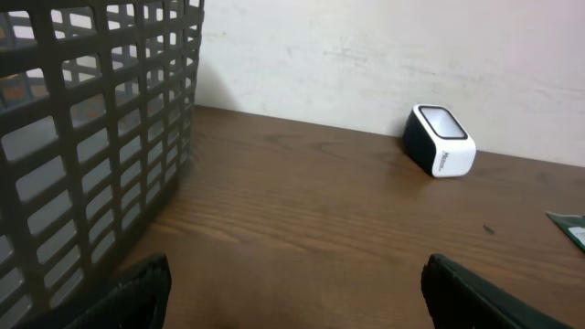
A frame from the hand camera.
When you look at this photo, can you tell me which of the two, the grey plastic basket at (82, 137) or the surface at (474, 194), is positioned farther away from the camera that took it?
surface at (474, 194)
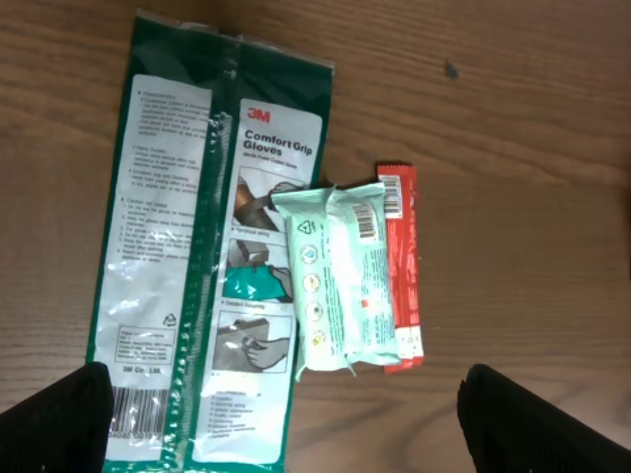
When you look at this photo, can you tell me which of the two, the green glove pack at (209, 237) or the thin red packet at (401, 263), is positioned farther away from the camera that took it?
thin red packet
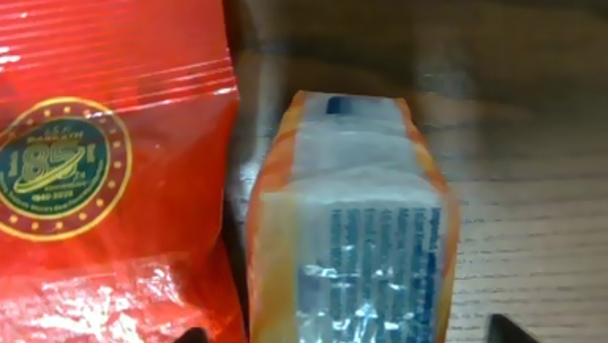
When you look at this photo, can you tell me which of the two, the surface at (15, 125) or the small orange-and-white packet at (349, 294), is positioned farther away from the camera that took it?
surface at (15, 125)
